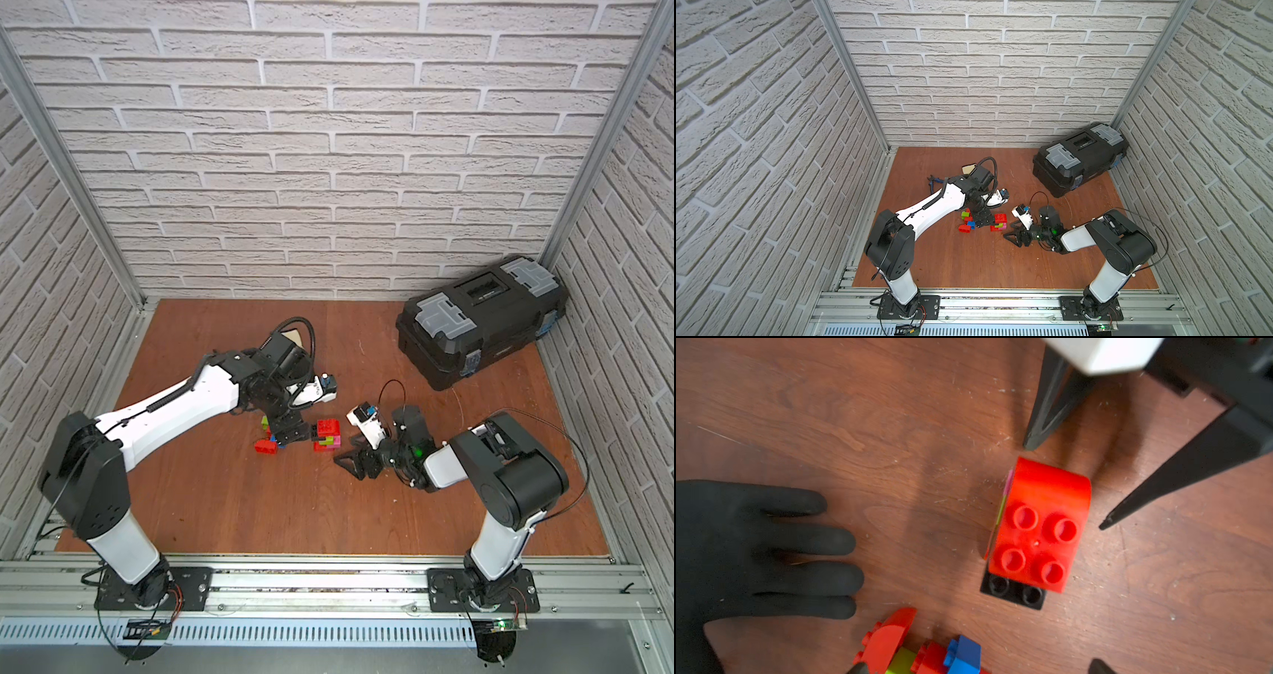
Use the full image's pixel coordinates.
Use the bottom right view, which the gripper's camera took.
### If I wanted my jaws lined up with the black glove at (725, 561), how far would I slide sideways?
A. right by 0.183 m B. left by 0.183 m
B

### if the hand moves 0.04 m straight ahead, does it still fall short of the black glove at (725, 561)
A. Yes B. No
A

